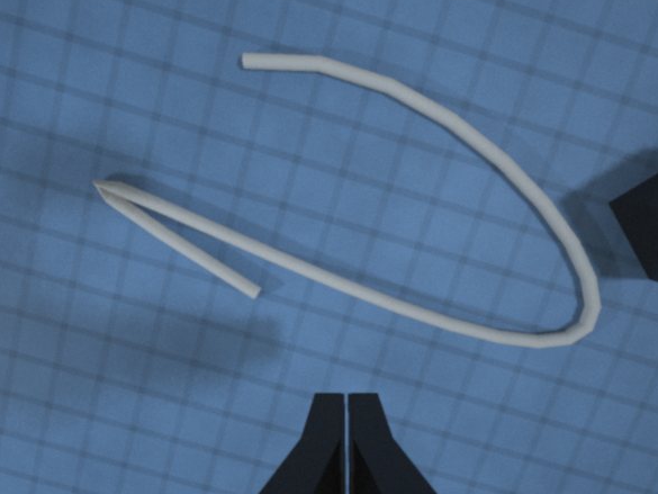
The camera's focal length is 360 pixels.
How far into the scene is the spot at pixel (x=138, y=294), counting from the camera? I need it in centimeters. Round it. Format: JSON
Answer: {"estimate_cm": 17}
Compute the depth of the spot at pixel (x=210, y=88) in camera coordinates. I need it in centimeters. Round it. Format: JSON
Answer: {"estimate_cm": 15}
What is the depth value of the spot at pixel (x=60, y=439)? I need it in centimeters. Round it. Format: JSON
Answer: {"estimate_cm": 18}
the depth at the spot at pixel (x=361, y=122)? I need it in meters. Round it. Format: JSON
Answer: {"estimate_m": 0.15}
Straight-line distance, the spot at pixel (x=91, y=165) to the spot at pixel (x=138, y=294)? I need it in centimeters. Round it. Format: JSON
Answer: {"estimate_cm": 6}
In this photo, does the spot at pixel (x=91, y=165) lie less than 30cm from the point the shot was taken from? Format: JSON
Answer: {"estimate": true}
